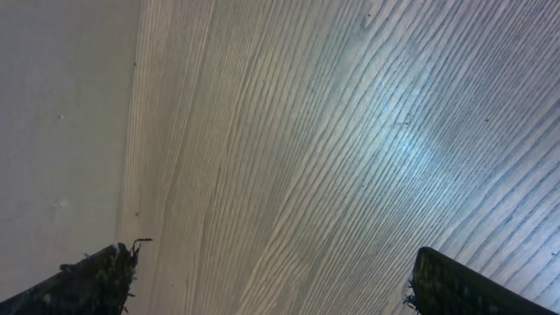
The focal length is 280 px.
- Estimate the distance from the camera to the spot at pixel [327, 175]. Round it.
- 33 cm
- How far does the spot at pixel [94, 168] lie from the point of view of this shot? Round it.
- 57 cm
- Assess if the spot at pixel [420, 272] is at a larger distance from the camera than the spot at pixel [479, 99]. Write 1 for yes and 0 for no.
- 0
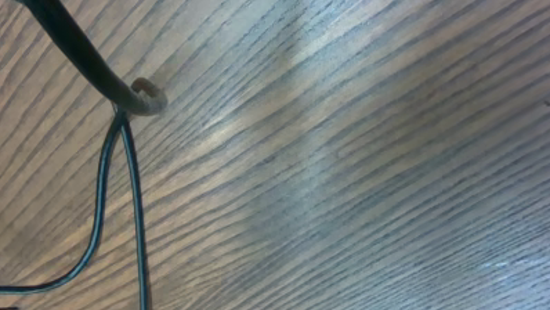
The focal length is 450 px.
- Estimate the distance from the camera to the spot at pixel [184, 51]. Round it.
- 22 cm
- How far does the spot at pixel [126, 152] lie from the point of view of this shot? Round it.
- 24 cm
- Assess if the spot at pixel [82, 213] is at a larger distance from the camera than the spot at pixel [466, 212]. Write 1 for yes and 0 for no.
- 1
